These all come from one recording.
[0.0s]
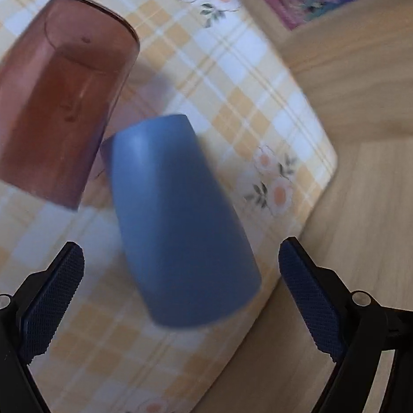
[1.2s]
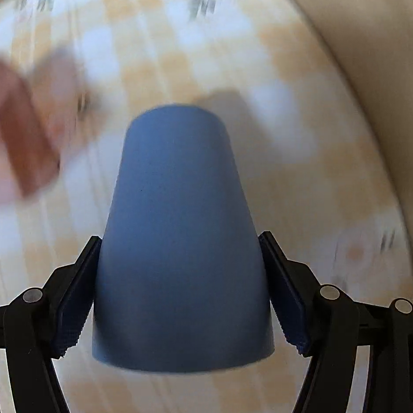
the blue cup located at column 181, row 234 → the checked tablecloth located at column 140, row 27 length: 173 mm
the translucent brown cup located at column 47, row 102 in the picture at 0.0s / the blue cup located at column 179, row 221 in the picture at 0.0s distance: 77 mm
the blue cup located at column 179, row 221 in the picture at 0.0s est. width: 61 mm
